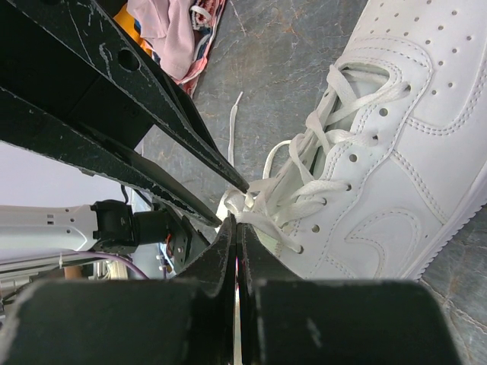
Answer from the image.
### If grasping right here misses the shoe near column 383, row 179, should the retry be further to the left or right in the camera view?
Right

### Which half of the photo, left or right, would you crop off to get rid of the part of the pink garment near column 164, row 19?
Left

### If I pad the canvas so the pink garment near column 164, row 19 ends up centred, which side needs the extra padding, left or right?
Left

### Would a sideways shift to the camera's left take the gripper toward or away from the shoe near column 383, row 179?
Away from

